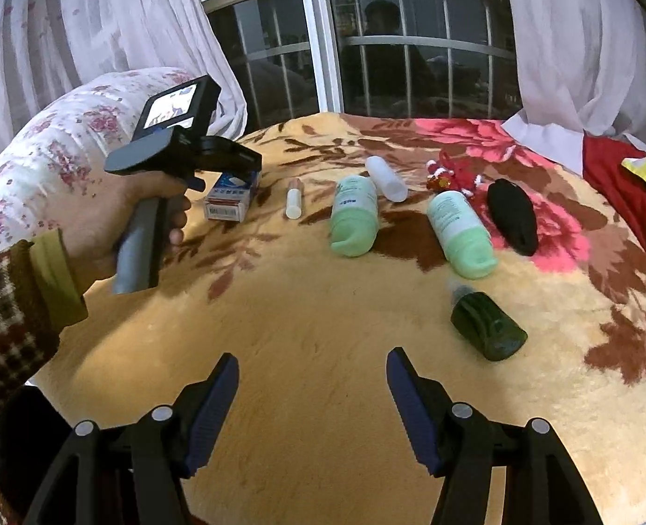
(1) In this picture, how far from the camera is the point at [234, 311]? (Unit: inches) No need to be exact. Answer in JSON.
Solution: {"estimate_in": 8}
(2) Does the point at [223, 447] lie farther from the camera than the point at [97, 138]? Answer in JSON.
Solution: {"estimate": false}
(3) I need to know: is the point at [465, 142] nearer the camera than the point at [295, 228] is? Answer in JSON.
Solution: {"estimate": false}
